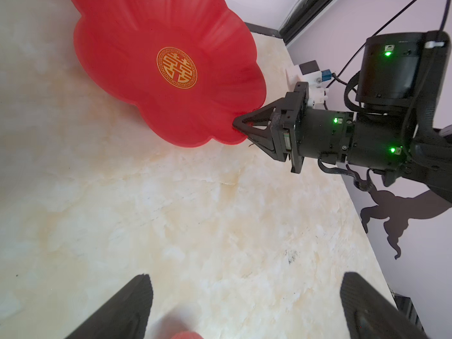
What left/right and up/down correction puts the red flower-shaped fruit bowl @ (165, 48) dead ahead of the jaws?
a. left by 10.8 centimeters, up by 8.9 centimeters b. left by 10.8 centimeters, down by 8.9 centimeters c. right by 10.8 centimeters, up by 8.9 centimeters d. right by 10.8 centimeters, down by 8.9 centimeters
-> a. left by 10.8 centimeters, up by 8.9 centimeters
Would the gripper still be short of the red flower-shaped fruit bowl after advancing 12 centimeters in the direction it points?
a. No b. Yes
-> b. Yes
